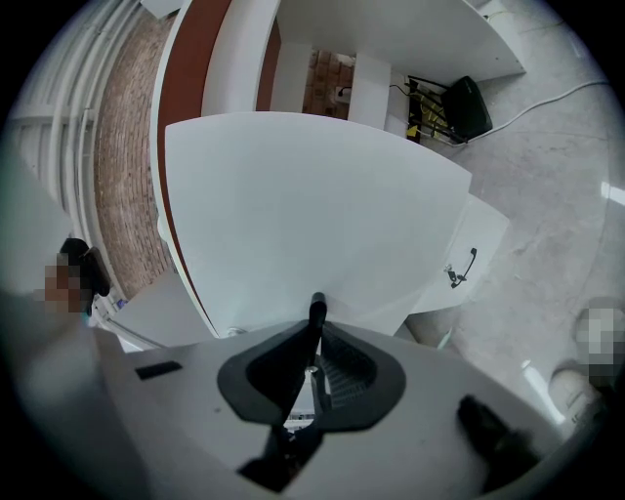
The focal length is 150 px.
depth to the spot at (x=449, y=282) = 29 centimeters
point-to-point distance the spot at (x=234, y=340)–the spot at (x=199, y=338) = 63 centimeters
lens-to-spot at (x=234, y=340) distance = 7 centimeters
the spot at (x=427, y=303) camera depth = 32 centimeters
the spot at (x=199, y=338) distance from lens = 44 centimeters
measured depth of the spot at (x=398, y=128) = 56 centimeters
farther from lens, the spot at (x=442, y=329) or the spot at (x=188, y=302) = the spot at (x=188, y=302)
